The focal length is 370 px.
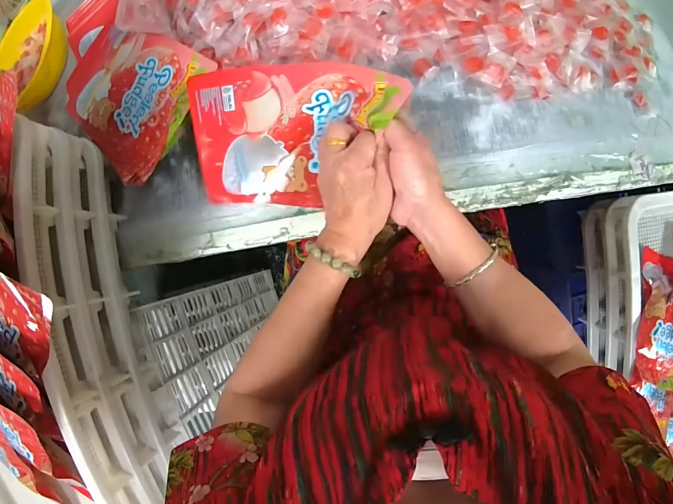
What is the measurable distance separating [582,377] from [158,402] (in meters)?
0.518

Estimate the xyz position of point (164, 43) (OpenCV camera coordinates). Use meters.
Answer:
(-0.209, -0.246, 0.352)

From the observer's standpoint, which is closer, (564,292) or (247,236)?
(247,236)

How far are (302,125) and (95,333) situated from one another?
32.3 centimetres

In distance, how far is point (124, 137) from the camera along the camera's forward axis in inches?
14.78

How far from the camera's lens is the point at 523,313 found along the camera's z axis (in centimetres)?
27.3

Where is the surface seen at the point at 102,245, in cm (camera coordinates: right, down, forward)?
(-28.2, -0.6, 37.6)

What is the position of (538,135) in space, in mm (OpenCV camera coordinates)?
(229, -133, 359)

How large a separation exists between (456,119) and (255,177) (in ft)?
0.757

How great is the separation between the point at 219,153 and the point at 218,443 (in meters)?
0.278

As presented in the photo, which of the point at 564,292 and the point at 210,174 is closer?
the point at 210,174

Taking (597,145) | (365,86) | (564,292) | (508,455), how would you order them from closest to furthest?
1. (508,455)
2. (365,86)
3. (597,145)
4. (564,292)

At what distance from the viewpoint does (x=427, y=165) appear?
0.287 metres

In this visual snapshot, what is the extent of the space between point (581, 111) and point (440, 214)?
0.257 meters

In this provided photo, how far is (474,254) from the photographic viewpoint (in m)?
0.287

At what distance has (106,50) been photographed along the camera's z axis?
37.3 cm

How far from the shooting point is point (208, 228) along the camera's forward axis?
1.379 ft

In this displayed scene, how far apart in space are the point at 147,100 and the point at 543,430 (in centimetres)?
48.5

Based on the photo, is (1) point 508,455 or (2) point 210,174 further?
(2) point 210,174

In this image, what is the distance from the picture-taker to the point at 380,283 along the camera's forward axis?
1.574 feet

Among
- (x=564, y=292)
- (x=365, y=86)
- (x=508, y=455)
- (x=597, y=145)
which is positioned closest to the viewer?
(x=508, y=455)

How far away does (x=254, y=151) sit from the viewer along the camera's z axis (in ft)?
1.215

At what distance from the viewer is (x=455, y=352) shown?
0.246m
